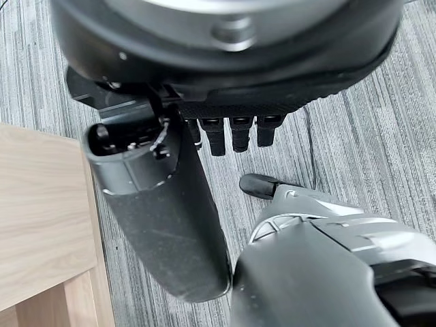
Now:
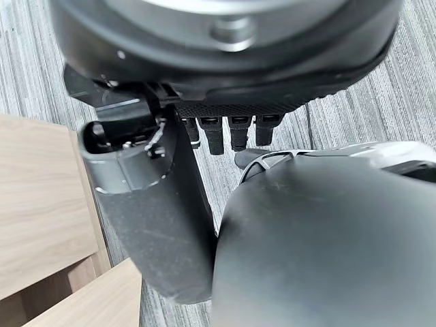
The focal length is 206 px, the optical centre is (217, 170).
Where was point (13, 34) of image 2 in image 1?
[35, 48]
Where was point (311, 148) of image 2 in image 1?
[314, 176]
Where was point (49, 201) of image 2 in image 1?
[54, 213]
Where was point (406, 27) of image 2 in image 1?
[413, 68]
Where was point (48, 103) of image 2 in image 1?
[62, 115]
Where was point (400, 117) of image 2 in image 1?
[404, 155]
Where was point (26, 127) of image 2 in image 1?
[40, 140]
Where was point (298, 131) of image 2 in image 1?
[302, 160]
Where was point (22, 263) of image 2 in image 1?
[22, 276]
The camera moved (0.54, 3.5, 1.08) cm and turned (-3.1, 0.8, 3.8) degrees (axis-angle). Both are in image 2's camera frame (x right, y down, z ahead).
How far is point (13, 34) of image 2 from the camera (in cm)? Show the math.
Match in image 1: (35, 48)
Lens distortion: too large to triangulate
Depth ≈ 75.0 cm
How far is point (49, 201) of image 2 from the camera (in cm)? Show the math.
Match in image 1: (54, 213)
Lens distortion: small
Corrected for the turn = (54, 213) rotated by (3.1, -0.8, -3.8) degrees = (54, 213)
Parallax in y = 213 - 201 = 12 px
Pixels from centre = 213 - 170 = 43 px
Depth = (focal length * move down - pixels from centre * move ahead) / parallax = (206 * 3.5 - 43 * 1.08) / 12 = (721 - 46.44) / 12 = 674.56 / 12 = 56.2 cm
